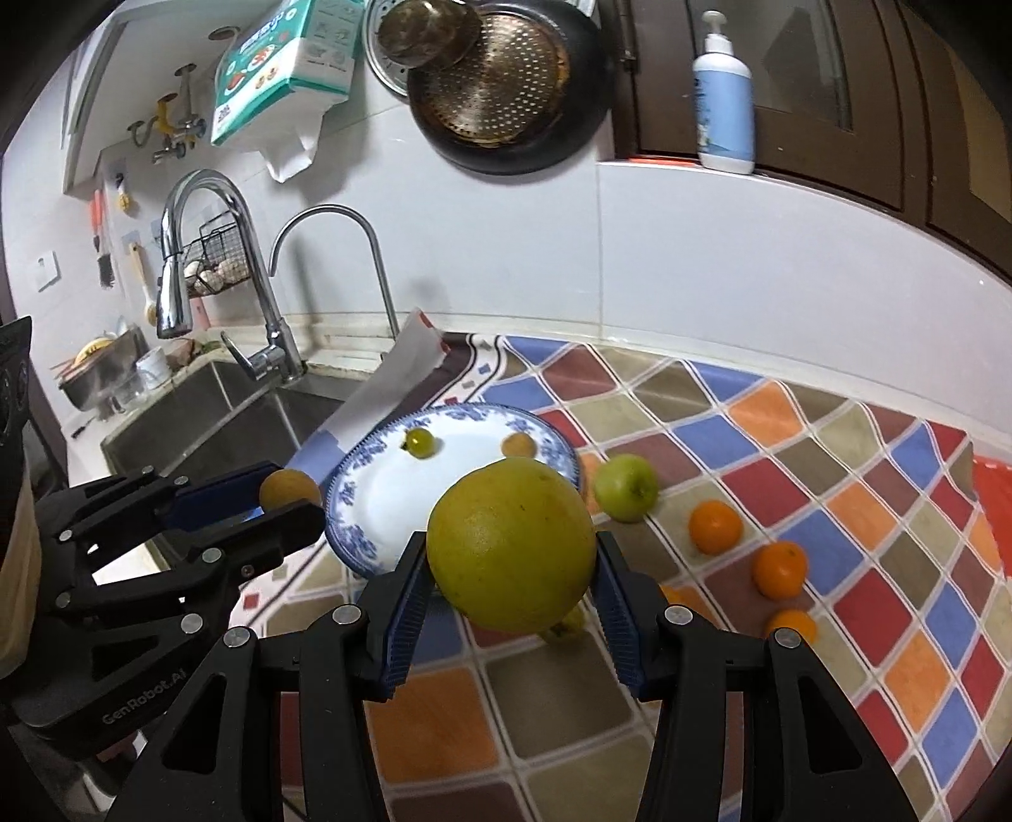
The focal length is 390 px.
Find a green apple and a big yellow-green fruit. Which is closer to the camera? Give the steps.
Green apple: pixel (627, 480), depth ≈ 26.2 cm
Big yellow-green fruit: pixel (511, 549), depth ≈ 9.6 cm
Comparison: 9.6 < 26.2
Closer: big yellow-green fruit
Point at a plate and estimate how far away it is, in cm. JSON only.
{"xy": [384, 495], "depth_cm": 32.6}
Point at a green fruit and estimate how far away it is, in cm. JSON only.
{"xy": [419, 443], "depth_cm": 35.0}
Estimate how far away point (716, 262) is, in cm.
32.8
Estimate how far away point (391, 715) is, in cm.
17.9
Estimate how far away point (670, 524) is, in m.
0.28
